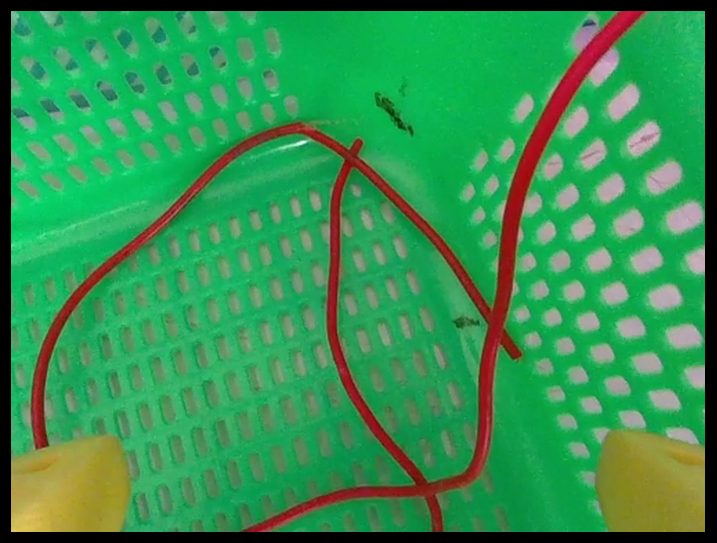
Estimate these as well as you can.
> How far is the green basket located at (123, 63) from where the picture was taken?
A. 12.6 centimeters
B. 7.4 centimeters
A
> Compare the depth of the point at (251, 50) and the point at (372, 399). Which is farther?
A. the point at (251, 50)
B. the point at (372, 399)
B
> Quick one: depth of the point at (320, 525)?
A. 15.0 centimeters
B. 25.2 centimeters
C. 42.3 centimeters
A
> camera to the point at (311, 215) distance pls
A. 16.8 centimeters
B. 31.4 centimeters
A
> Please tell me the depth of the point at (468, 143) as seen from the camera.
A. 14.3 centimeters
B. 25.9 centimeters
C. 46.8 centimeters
A
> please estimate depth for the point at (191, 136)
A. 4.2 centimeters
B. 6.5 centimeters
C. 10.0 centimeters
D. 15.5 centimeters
D
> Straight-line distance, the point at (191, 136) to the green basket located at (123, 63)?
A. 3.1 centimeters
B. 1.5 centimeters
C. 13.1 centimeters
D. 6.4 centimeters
A
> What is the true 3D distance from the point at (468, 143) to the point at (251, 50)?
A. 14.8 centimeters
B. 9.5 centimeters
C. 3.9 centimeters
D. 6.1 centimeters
D
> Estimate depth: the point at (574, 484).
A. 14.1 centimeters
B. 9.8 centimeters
A
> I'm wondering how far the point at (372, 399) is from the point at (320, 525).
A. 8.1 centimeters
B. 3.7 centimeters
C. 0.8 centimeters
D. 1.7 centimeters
B
